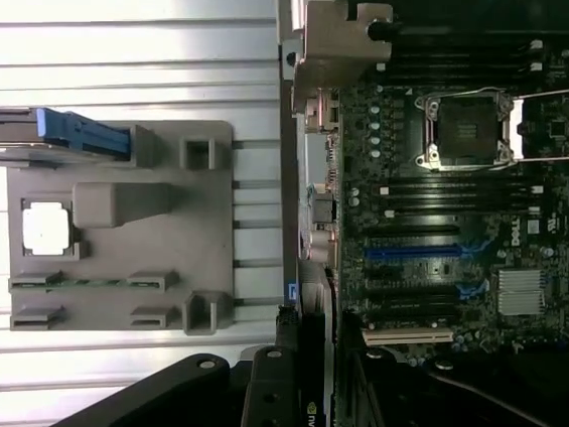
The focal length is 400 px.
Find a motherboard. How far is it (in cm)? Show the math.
Position in the image: (466, 147)
Opposite edges: (466, 41), (466, 350)
Span in pixels = 350 - 41 = 309 px
Actual span ≈ 30.0 cm
Distance = focal length × actual span / span in pixels = 400 × 30.0 / 309 = 38.8 cm
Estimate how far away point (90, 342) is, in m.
0.40
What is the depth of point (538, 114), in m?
0.39
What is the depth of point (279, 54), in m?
0.39
